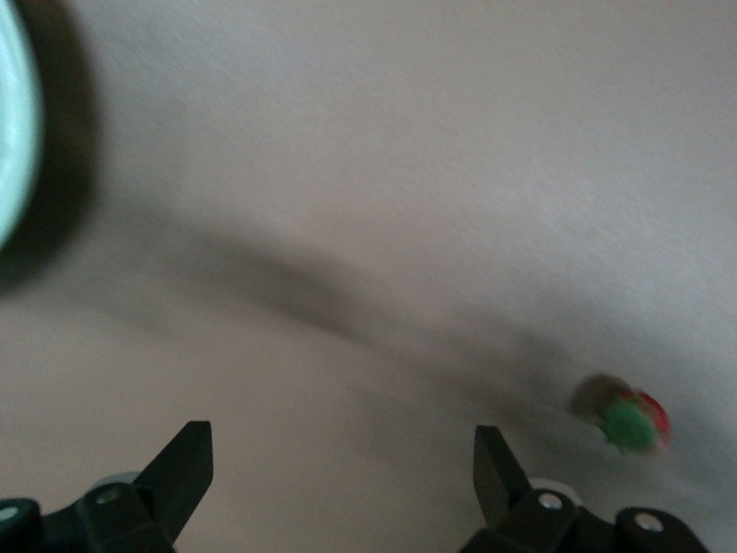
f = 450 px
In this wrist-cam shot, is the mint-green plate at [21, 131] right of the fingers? no
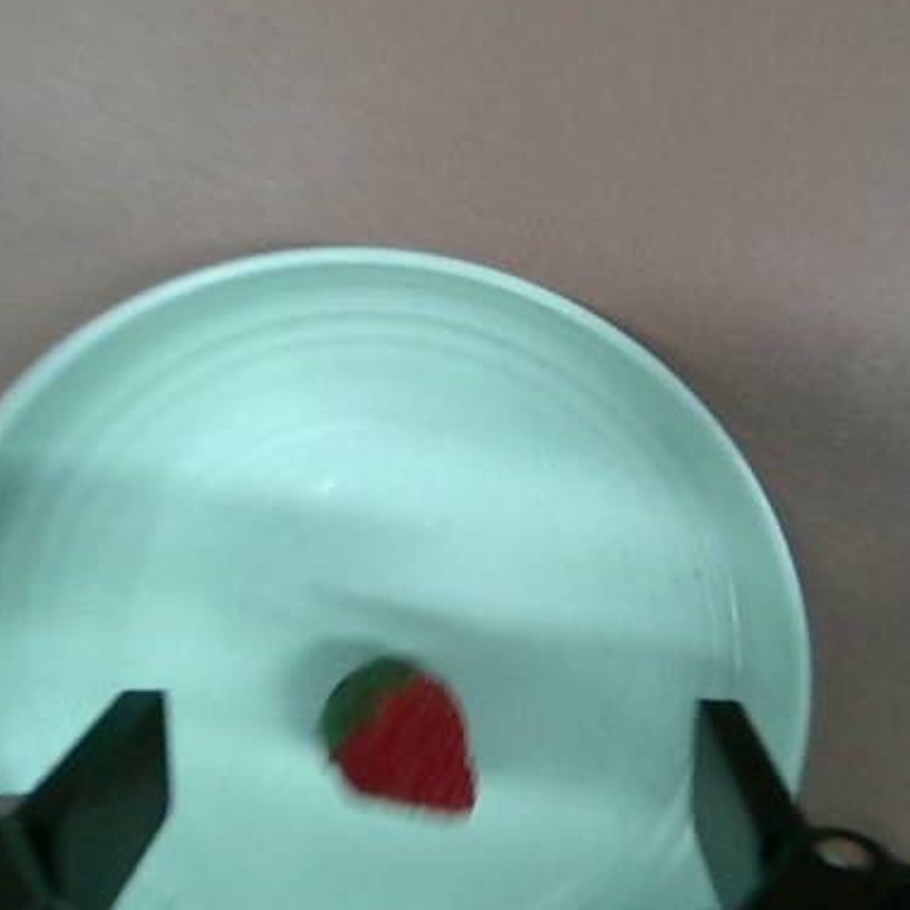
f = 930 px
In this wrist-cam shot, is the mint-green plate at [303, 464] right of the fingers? no
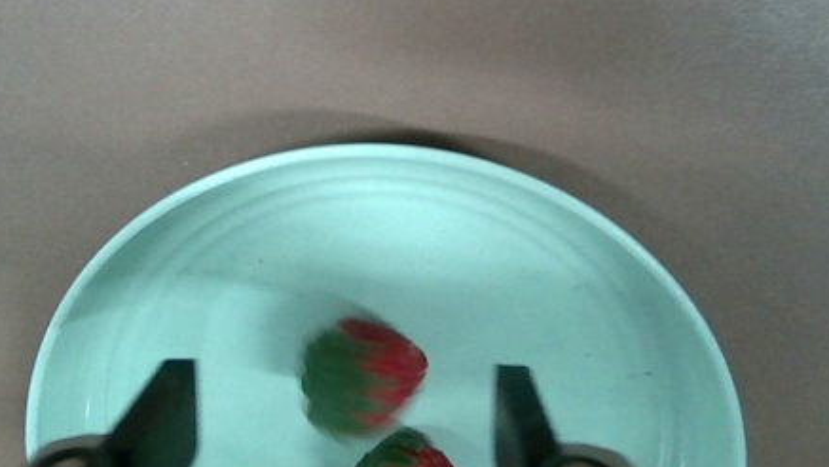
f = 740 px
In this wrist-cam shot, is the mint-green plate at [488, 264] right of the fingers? yes
